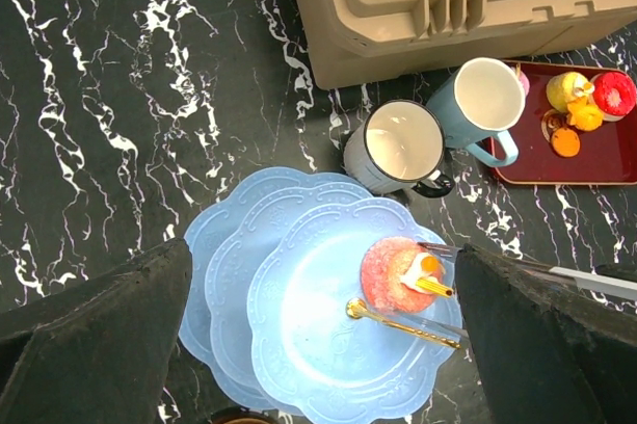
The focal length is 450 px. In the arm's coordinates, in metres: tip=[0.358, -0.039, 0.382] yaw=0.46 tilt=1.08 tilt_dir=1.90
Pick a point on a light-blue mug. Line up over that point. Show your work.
Light-blue mug: at (475, 105)
Going straight down, the gripper lands at: (270, 260)
Offset right in the image ≈ 0.223 m
Offset up in the image ≈ 0.167 m
Image right, in the arm's axes = (cos(yaw), sin(yaw)) = (cos(0.46), sin(0.46)) = (0.896, 0.444)
Image up, in the arm's axes = (-sin(yaw), cos(yaw)) = (-0.444, 0.896)
Move = offset right · image right + offset up · image up = 0.223 · (0.896, 0.444) + 0.167 · (-0.444, 0.896) = (0.126, 0.249) m
Goal = tip + move = (0.358, -0.039) + (0.126, 0.249) = (0.484, 0.210) m
Distance to move = √(0.126² + 0.249²) = 0.279 m
Lined up already (within 0.02 m)? 0.279 ≥ 0.02, so no
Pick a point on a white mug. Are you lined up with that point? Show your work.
White mug: at (393, 156)
Going straight down, the gripper lands at: (270, 260)
Offset right in the image ≈ 0.137 m
Offset up in the image ≈ 0.110 m
Image right, in the arm's axes = (cos(yaw), sin(yaw)) = (cos(0.46), sin(0.46)) = (0.896, 0.444)
Image up, in the arm's axes = (-sin(yaw), cos(yaw)) = (-0.444, 0.896)
Move = offset right · image right + offset up · image up = 0.137 · (0.896, 0.444) + 0.110 · (-0.444, 0.896) = (0.074, 0.159) m
Goal = tip + move = (0.358, -0.039) + (0.074, 0.159) = (0.432, 0.120) m
Distance to move = √(0.074² + 0.159²) = 0.175 m
Lined up (within 0.02 m)? 0.175 ≥ 0.02, so no
